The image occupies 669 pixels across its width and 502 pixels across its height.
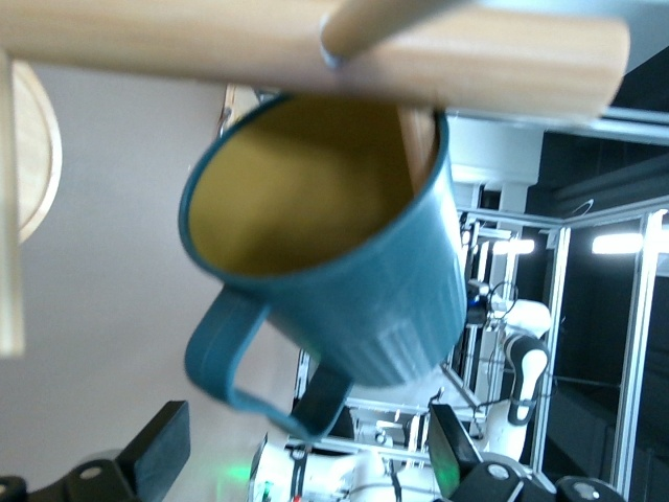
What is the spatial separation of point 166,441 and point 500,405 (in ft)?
4.004

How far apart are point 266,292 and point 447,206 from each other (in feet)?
0.196

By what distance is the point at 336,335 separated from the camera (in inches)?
5.25

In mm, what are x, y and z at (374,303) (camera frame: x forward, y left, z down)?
(124, -11, 15)

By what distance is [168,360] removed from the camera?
1.748 ft

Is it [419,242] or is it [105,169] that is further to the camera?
[105,169]

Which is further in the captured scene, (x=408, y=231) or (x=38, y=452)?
(x=38, y=452)

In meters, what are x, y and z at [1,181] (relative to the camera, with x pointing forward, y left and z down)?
(0.115, 0.096, -0.021)

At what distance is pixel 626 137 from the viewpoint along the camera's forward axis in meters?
0.733

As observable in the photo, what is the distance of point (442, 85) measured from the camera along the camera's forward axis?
9.6 centimetres

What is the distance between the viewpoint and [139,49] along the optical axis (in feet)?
0.319

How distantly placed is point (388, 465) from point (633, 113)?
1125 millimetres

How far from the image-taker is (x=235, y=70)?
98 mm

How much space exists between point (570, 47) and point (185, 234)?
0.121m

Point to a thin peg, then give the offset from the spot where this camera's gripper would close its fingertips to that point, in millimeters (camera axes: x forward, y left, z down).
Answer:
(419,146), offset (-51, -33, -93)

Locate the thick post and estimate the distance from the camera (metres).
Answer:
[315, 42], 0.092 metres

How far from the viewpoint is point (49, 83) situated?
28.3cm

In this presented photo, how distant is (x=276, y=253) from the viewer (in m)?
0.165

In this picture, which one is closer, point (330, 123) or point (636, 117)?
point (330, 123)
